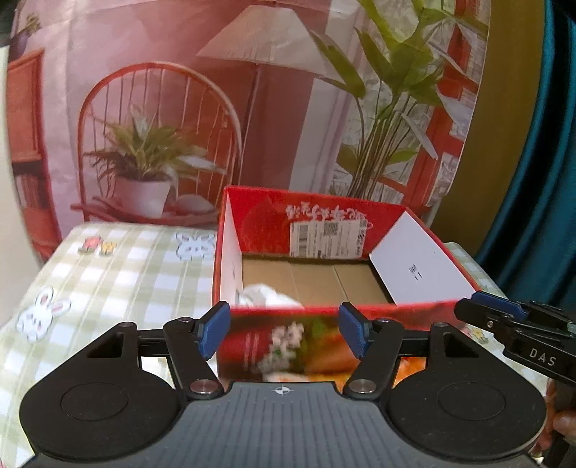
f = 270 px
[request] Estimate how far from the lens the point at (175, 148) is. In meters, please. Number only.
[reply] 0.477
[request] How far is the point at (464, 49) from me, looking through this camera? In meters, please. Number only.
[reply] 0.365
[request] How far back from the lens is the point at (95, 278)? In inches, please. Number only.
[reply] 13.3
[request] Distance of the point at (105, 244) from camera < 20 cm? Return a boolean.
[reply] False
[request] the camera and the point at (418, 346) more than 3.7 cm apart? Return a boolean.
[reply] True
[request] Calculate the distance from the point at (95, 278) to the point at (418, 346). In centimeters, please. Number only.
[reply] 41.9
